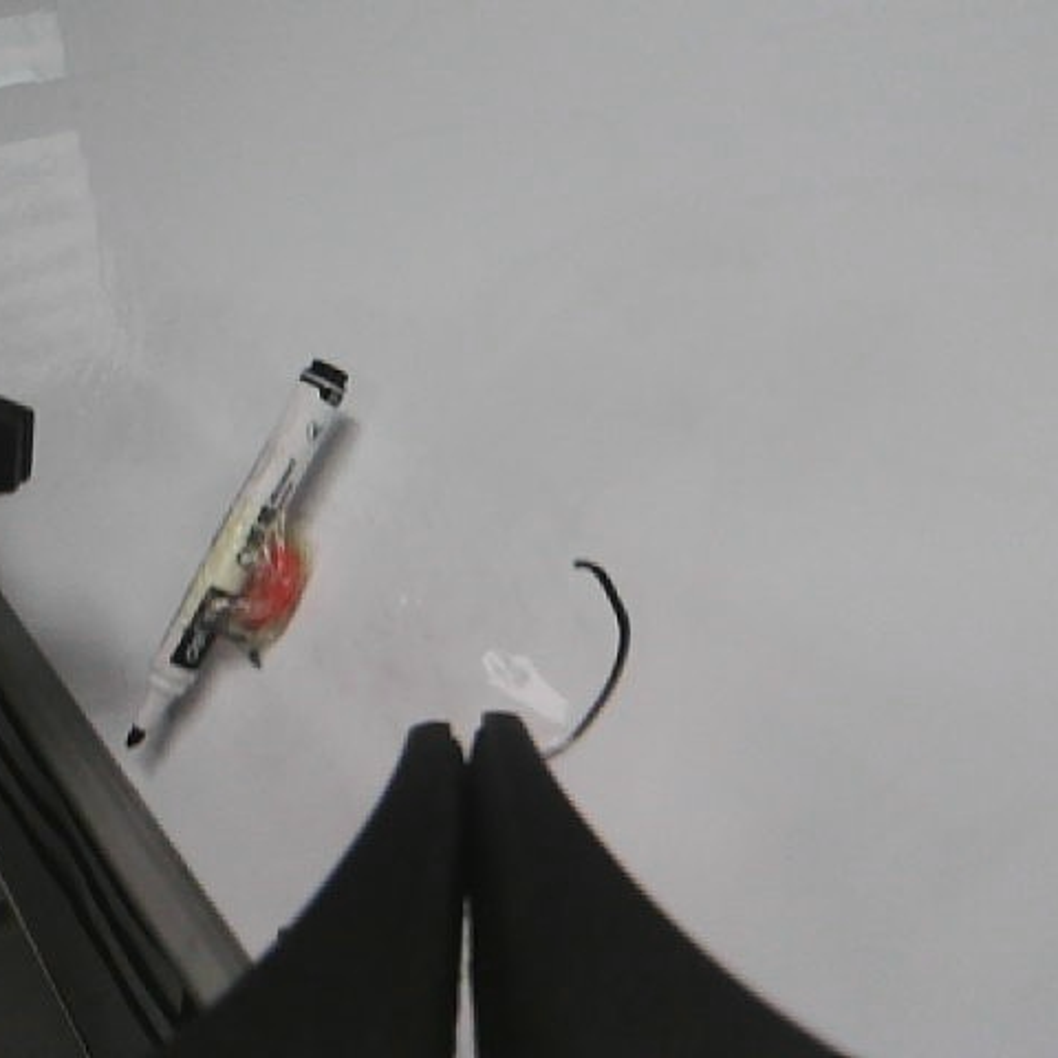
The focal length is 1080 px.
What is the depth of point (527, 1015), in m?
0.064
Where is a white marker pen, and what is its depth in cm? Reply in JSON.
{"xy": [225, 571], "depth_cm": 33.7}
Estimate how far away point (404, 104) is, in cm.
41.4
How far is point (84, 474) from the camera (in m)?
0.442
